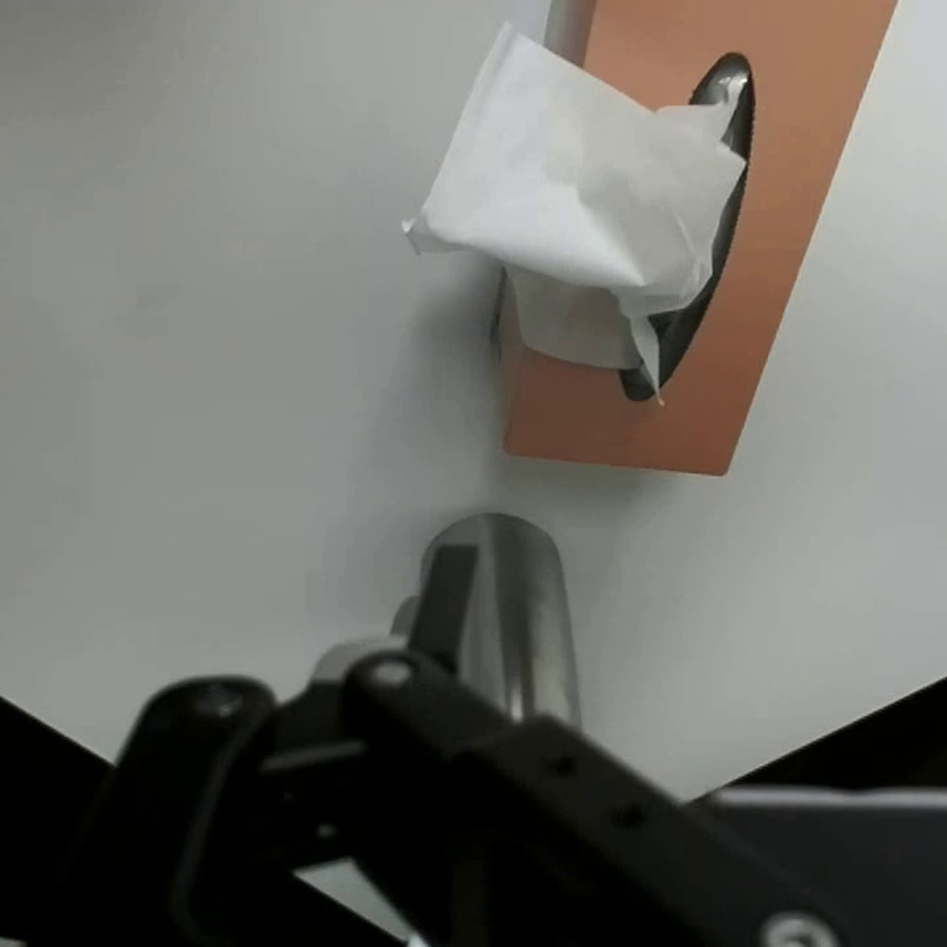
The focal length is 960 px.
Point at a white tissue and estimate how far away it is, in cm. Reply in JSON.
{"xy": [572, 184], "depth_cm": 33.2}
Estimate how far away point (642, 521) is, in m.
0.665
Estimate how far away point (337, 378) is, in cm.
57.2
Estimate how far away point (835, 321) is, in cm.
59.1
